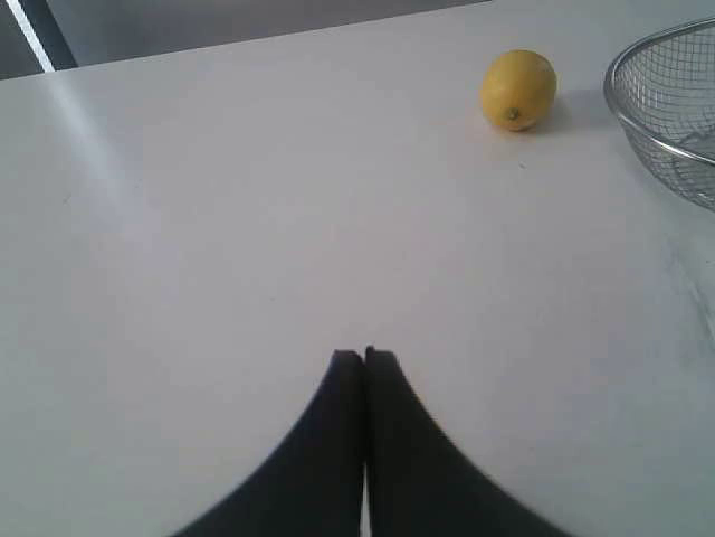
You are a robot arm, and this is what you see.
From the fingertips, how would one move along the gripper's axes to arrive at the basket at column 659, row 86, in inches?
8.4in to the right, 1.5in up and 12.2in forward, relative to the hand.
Lateral offset direction of the lemon relative to the TCP: left or right?
It's right for the lemon.
How far forward is the lemon, measured from the fingertips along where the gripper points, in inches?
About 12.4in.
